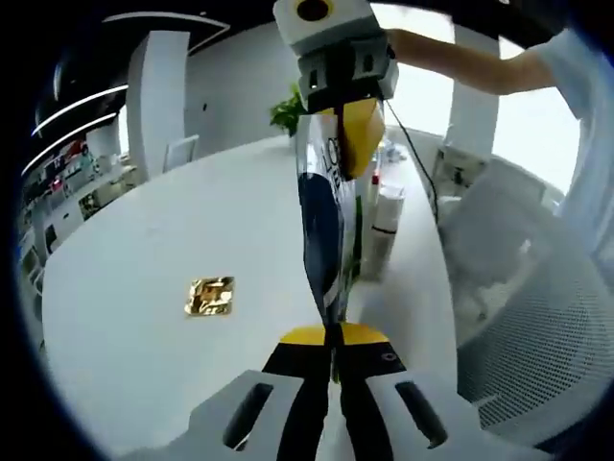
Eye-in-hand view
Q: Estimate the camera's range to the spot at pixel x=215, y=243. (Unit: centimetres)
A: Approx. 31.5 centimetres
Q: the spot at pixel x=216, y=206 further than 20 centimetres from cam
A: Yes
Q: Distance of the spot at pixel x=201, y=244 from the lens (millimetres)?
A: Approx. 311 millimetres
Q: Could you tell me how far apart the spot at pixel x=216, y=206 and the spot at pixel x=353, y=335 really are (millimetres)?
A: Approx. 462 millimetres
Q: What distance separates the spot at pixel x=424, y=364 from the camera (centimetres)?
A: Approx. 16.3 centimetres
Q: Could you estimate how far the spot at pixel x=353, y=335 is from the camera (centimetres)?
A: Approx. 8.7 centimetres
